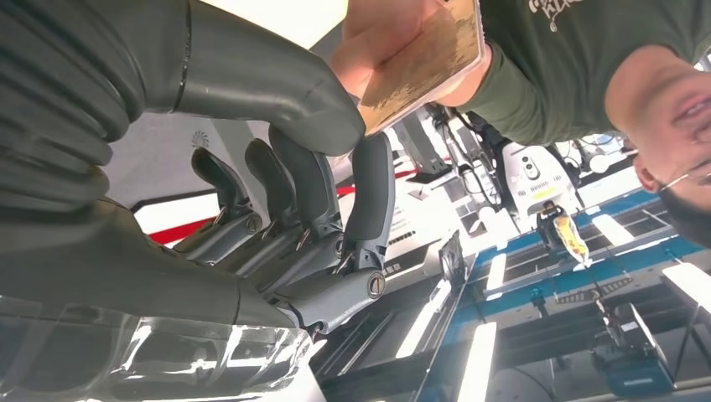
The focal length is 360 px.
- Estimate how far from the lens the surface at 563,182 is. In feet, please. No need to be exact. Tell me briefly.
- About 5 ft from the camera.
